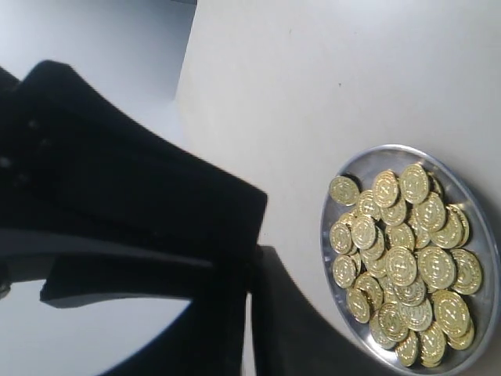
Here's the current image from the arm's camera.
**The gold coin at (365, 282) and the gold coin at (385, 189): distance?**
Approximately 9.8 centimetres

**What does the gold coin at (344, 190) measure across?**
Approximately 3.4 centimetres

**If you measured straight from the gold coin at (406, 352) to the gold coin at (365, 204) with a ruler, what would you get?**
Approximately 13.7 centimetres

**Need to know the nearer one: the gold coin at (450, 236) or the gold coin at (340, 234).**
The gold coin at (450, 236)

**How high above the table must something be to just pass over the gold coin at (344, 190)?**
Approximately 1.6 centimetres

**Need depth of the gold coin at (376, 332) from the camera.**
Approximately 37.7 centimetres

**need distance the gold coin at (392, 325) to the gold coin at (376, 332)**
Approximately 2.5 centimetres

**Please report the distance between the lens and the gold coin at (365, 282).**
Approximately 39.2 centimetres

